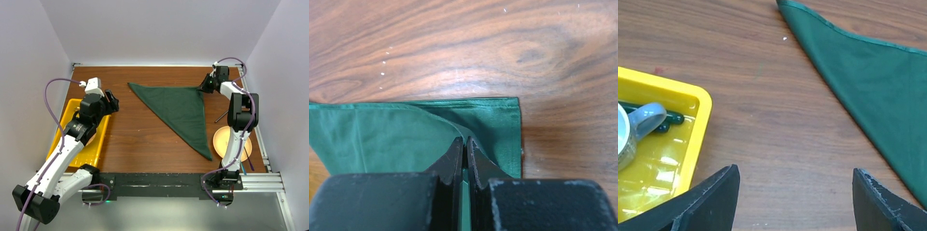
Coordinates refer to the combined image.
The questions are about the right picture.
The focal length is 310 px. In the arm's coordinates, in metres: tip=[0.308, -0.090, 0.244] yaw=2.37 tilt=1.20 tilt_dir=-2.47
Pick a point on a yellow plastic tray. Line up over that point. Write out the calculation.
Yellow plastic tray: pixel (689, 95)
Going straight down, the gripper lands at: (742, 208)
Gap right in the image ≈ -0.068 m
Gap up in the image ≈ 0.106 m
Image right, in the arm's axes = (cos(yaw), sin(yaw)) = (cos(2.37), sin(2.37)) = (-0.717, 0.697)
Image up, in the arm's axes = (-sin(yaw), cos(yaw)) = (-0.697, -0.717)
Move = gap right × image right + gap up × image up = -0.068 × (-0.717, 0.697) + 0.106 × (-0.697, -0.717) = (-0.025, -0.123) m
Goal = tip + move = (0.308, -0.090) + (-0.025, -0.123) = (0.283, -0.213) m
Distance to move = √((-0.025)² + (-0.123)²) = 0.126 m
Already lined up (within 0.02 m)? 0.126 ≥ 0.02, so no
